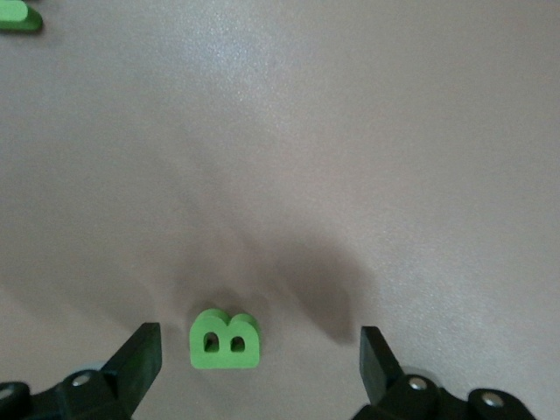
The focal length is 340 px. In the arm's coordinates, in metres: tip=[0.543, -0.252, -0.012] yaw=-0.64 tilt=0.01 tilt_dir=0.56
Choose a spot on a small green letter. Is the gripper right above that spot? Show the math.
Small green letter: pixel (224, 341)
Where the gripper would land: (261, 341)
Gap right in the picture: about -0.016 m
Gap up in the picture: about 0.007 m
Picture right, in the arm's axes = (cos(yaw), sin(yaw)) = (cos(-0.64), sin(-0.64)) = (0.802, -0.597)
Picture up, in the arm's axes = (-sin(yaw), cos(yaw)) = (0.597, 0.802)
Move = gap right * picture right + gap up * picture up = -0.016 * (0.802, -0.597) + 0.007 * (0.597, 0.802) = (-0.009, 0.015) m
Target = tip + move = (0.543, -0.252) + (-0.009, 0.015) = (0.534, -0.237) m
Distance to move = sqrt((-0.009)^2 + 0.015^2) = 0.017 m
Lined up (within 0.02 m)? 0.017 < 0.02, so yes
